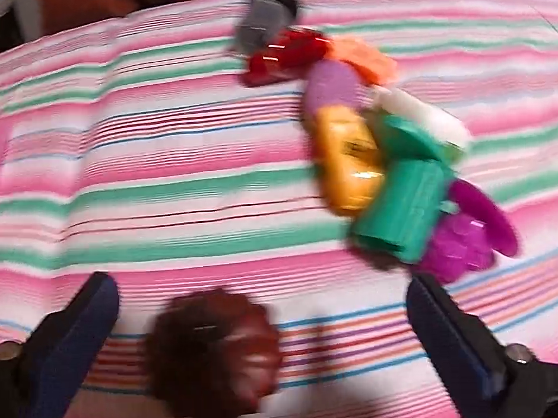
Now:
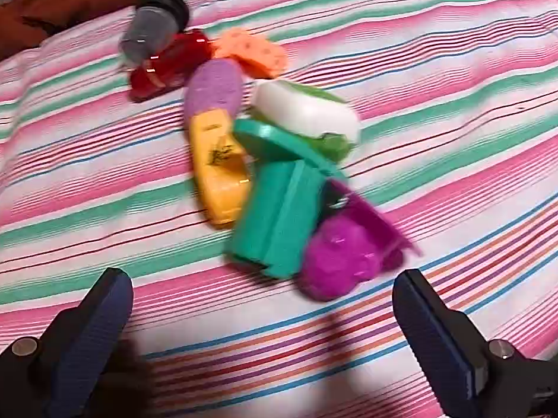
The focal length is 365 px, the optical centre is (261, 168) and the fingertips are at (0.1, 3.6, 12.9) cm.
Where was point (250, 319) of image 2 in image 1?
[371, 298]
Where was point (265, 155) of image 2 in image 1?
[405, 151]
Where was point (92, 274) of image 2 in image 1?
[203, 243]
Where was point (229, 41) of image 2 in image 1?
[342, 45]
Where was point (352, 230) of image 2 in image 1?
[475, 225]
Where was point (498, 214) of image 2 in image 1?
out of view
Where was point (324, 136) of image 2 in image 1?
[446, 143]
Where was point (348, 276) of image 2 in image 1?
[463, 265]
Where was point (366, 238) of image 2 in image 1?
[484, 234]
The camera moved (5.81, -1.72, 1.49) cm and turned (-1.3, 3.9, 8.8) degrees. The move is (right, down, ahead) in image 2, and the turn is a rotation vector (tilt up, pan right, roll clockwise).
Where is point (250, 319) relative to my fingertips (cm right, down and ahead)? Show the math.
Match in image 1: (371, 298)
Lens distortion: too large to triangulate
Estimated depth ~ 16.5 cm
Right of the camera ~ -0.5 cm
Down from the camera ~ 7.3 cm
From the fingertips = (right, down, depth) - fingertips = (-0.5, 7.3, 16.5) - (0.1, 3.6, 12.9) = (-0.6, 3.7, 3.6) cm
Between the fingers? no
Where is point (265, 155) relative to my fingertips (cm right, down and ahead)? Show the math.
Match in image 1: (405, 151)
Lens distortion: small
With the camera's turn undone = (405, 151) rotated by (1.3, -3.9, -8.8) degrees = (373, 124)
Shift in x = 373 - 265 = 108 px
Pixels from centre = 373 - 261 = 112 px
Depth = (focal length * move right - pixels from centre * move ahead) / shift = (365 * 5.81 - 112 * 1.49) / 108 = (2120.65 - 166.88) / 108 = 1953.77 / 108 = 18.1 cm
Right of the camera = (x - centre x) * depth / focal length = (265 - 261) * 18.1 / 365 = 0.2 cm
Down from the camera = (y - centre y) * depth / focal length = (155 - 168) * 18.1 / 365 = -0.6 cm
From the fingertips = (right, down, depth) - fingertips = (0.2, -0.6, 18.1) - (0.1, 3.6, 12.9) = (0.1, -4.2, 5.2) cm
Between the fingers? no
